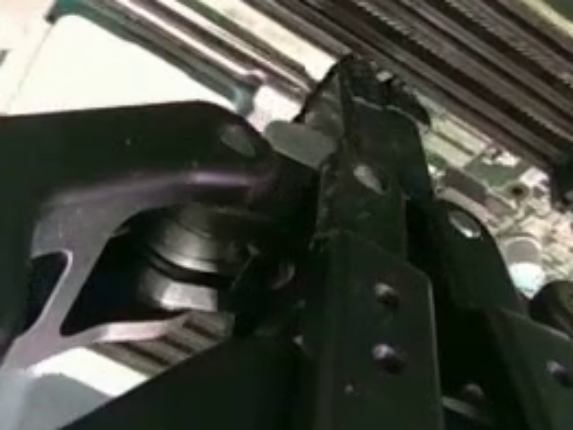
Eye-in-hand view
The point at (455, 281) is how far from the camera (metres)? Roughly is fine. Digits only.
0.11
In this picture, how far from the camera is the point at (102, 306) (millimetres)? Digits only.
104
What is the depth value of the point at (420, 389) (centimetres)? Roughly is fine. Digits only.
8
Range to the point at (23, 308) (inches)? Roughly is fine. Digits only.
3
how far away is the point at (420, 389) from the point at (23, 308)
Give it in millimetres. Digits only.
36
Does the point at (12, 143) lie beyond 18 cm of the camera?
No
